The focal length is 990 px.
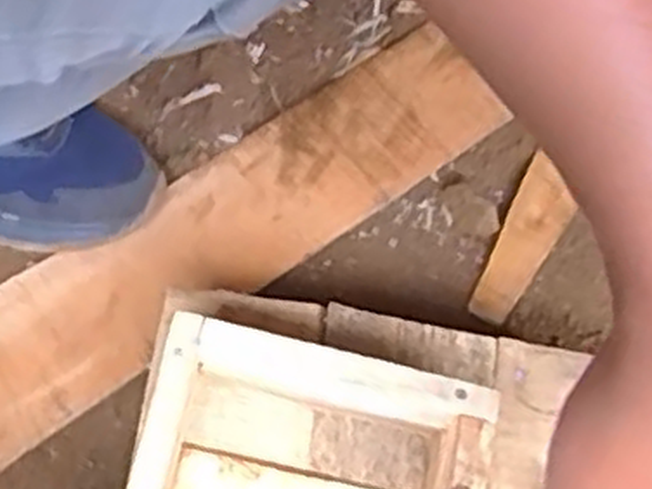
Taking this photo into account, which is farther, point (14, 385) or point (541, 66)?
point (14, 385)

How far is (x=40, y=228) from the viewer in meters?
0.604

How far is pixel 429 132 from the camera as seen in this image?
0.691 meters

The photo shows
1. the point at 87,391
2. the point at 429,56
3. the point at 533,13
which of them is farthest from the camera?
the point at 429,56

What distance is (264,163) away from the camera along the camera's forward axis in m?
0.670

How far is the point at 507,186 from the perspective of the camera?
715 millimetres

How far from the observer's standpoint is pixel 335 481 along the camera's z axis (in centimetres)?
50.5

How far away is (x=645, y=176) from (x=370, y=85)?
498 millimetres

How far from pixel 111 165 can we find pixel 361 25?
22.2cm

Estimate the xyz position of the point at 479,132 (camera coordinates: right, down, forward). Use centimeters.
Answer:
(10.5, -7.8, 69.2)

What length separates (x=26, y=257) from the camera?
1.987 ft

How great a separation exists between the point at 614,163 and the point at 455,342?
0.311 metres

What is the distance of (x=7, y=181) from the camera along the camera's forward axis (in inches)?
23.05

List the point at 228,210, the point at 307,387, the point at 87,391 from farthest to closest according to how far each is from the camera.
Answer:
the point at 228,210
the point at 87,391
the point at 307,387

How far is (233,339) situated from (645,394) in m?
0.249

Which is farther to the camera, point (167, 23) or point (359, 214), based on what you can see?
point (359, 214)

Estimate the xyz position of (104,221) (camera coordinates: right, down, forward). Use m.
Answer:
(-0.139, -0.014, 0.609)

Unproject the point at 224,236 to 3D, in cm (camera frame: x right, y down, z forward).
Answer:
(-6.6, -0.5, 63.7)

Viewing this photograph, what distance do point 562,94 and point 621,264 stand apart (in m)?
0.043

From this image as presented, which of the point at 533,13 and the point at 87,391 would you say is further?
the point at 87,391

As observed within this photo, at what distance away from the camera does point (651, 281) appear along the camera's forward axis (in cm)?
23.4

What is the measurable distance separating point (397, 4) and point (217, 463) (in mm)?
385

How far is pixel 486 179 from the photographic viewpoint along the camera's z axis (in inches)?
28.06
